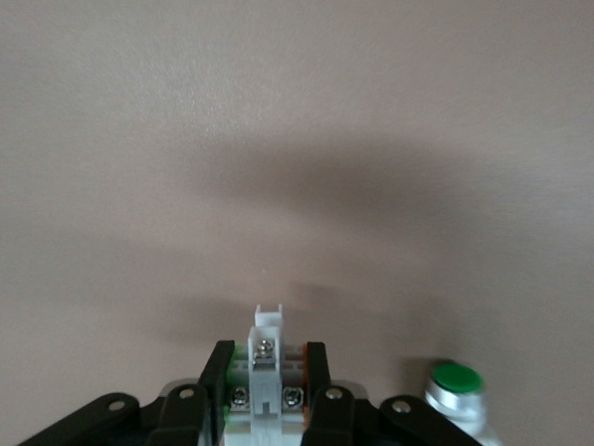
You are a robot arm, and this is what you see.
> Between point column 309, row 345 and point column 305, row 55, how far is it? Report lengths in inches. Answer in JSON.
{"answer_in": 5.2}
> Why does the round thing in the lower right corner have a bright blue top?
Its top is actually green, not blue.
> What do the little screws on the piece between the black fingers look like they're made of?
Shiny metal
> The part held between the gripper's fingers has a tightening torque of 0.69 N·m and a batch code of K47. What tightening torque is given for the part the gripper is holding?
0.69 N·m
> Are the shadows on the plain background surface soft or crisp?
Soft
